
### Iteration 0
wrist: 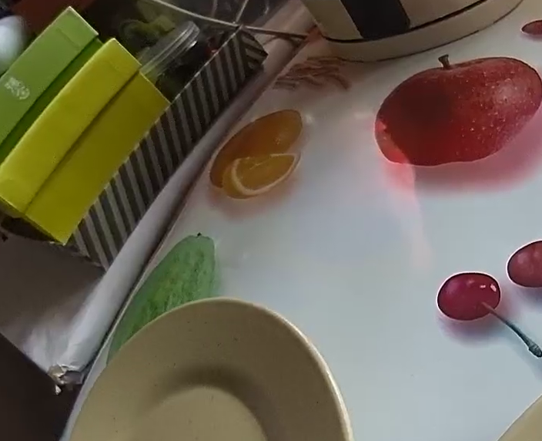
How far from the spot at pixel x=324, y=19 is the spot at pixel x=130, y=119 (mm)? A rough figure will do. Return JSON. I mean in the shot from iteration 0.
{"estimate_mm": 169}
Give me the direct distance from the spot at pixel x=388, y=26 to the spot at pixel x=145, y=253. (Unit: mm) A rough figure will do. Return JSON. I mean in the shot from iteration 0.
{"estimate_mm": 218}

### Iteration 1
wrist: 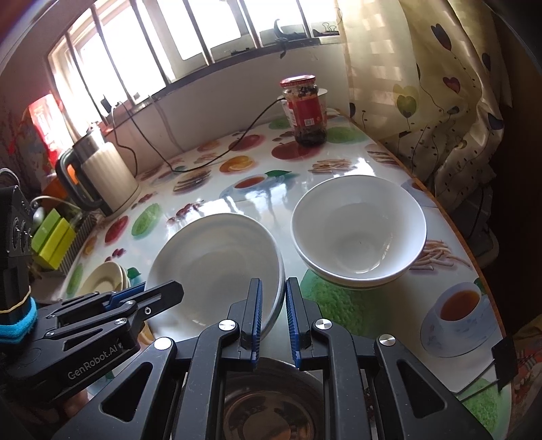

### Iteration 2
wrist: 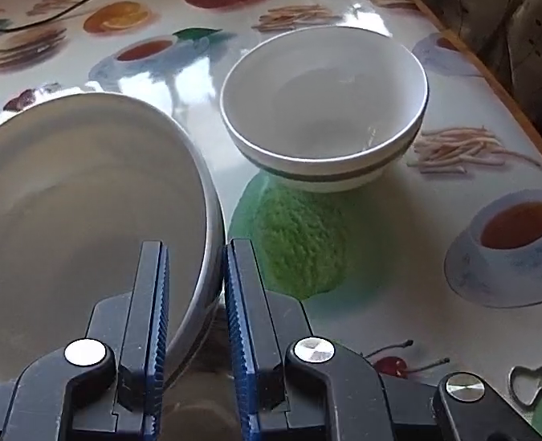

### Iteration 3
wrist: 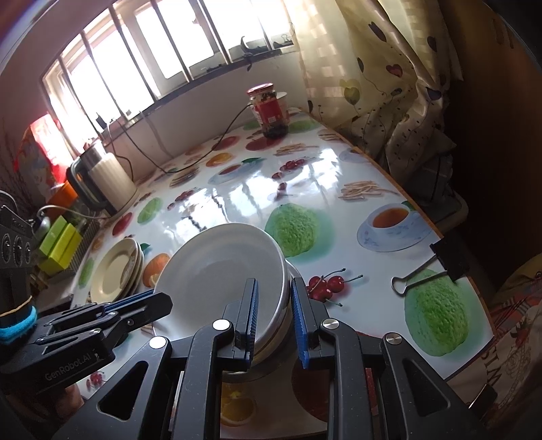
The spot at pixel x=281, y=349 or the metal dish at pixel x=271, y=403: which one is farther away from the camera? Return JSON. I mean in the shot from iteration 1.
{"estimate": "spot at pixel x=281, y=349"}
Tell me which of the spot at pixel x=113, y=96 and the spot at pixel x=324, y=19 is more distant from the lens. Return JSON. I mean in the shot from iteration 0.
{"estimate": "spot at pixel x=113, y=96"}
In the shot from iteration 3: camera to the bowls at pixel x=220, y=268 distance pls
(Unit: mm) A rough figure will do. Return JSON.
{"estimate_mm": 165}
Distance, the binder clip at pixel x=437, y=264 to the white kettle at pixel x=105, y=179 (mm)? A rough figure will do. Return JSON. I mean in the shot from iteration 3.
{"estimate_mm": 736}
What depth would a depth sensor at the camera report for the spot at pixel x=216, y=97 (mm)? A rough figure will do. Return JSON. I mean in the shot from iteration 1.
{"estimate_mm": 489}
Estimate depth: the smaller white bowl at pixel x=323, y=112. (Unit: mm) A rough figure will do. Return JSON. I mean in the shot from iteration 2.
{"estimate_mm": 289}
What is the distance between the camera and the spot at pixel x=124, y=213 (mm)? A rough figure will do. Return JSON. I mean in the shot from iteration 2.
{"estimate_mm": 158}
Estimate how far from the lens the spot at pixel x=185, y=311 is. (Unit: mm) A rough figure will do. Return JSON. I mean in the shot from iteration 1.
{"estimate_mm": 152}
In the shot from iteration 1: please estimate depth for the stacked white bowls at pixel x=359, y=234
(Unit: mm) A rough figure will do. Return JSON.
{"estimate_mm": 188}
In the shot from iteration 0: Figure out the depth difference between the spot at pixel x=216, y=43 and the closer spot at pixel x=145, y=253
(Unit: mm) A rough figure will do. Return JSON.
{"estimate_mm": 68}
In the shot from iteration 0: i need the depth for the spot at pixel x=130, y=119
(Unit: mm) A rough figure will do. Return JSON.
{"estimate_mm": 364}
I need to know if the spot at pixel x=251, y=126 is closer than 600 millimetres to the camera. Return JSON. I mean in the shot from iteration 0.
{"estimate": true}
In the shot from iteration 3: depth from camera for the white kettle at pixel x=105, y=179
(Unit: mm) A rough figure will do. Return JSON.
{"estimate_mm": 450}
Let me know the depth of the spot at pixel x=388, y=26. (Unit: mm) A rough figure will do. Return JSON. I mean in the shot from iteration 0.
{"estimate_mm": 253}
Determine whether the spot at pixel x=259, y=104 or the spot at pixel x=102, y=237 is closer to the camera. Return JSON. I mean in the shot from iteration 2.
{"estimate": "spot at pixel x=102, y=237"}
